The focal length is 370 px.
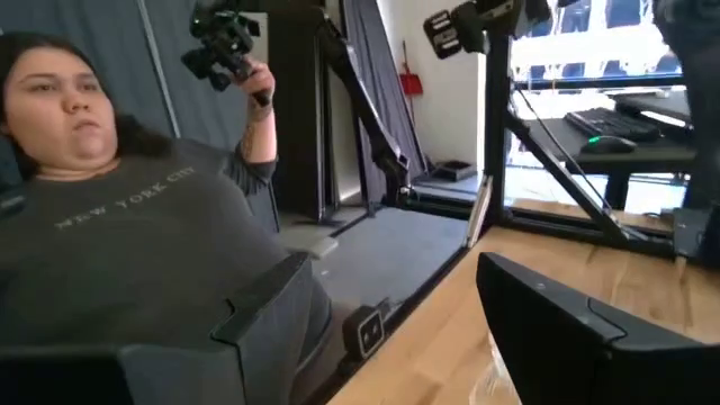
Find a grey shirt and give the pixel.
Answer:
(134,225)

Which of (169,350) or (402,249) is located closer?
(169,350)

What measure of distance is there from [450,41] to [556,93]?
324.0cm

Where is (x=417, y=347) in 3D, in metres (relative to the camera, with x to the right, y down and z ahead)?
(0.067, 0.186, 0.468)

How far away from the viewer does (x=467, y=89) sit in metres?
3.305

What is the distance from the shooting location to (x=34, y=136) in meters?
0.498

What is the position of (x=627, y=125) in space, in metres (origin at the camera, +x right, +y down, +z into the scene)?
(0.795, -0.234, 1.100)

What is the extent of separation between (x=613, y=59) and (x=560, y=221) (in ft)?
9.704

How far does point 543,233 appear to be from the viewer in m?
0.718

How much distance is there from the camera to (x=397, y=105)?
10.497 ft

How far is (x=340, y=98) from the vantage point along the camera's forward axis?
2.920 metres

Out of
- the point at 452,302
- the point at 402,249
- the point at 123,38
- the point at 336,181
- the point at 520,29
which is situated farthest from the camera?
the point at 336,181

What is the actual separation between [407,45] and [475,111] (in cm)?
90.5

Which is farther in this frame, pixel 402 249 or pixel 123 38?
pixel 402 249

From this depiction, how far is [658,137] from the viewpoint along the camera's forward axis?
1034mm

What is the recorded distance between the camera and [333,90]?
2.842 metres

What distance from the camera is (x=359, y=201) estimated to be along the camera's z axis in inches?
132.96

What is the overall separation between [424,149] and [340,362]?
11.154 feet
